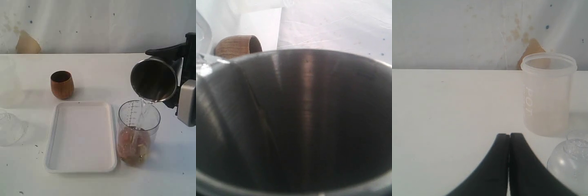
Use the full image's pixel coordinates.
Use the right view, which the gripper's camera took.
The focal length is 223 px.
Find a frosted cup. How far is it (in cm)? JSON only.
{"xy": [548, 99], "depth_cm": 39.3}
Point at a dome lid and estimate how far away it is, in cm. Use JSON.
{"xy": [579, 165], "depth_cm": 30.1}
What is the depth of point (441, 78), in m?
0.689
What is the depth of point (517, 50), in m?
0.743
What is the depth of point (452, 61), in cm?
77.8
